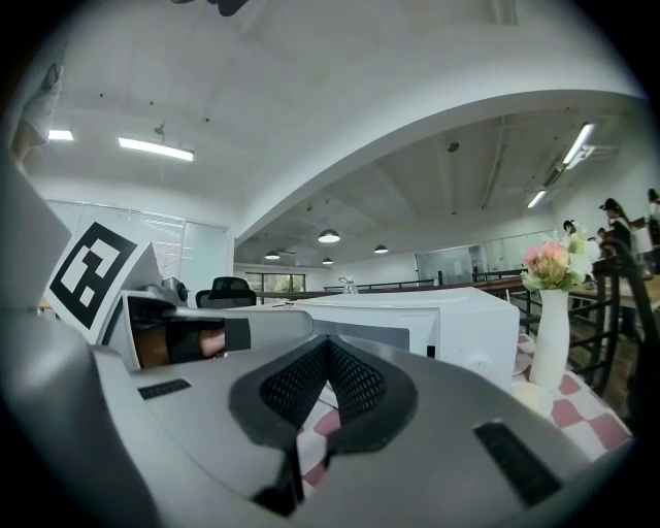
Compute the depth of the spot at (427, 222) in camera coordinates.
453 cm

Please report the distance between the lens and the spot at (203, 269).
259 cm

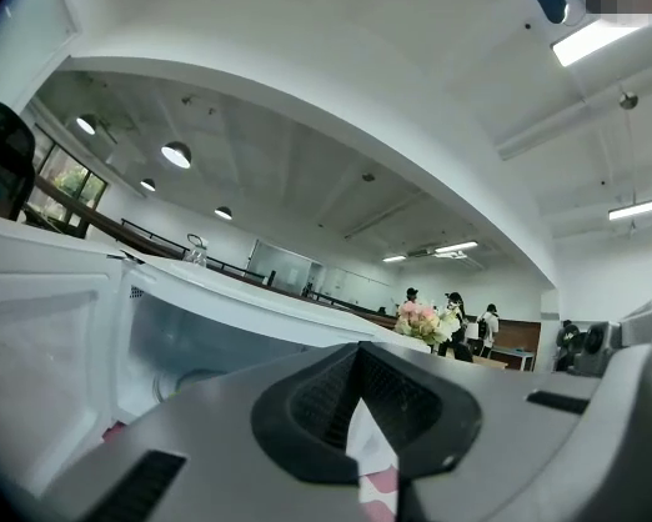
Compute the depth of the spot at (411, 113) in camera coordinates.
128 cm

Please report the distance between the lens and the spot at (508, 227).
157 cm

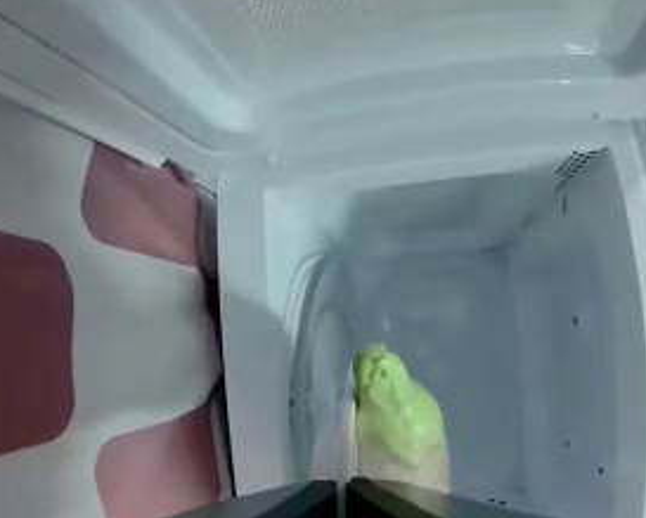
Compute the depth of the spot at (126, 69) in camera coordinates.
9 cm

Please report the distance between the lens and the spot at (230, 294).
18 cm

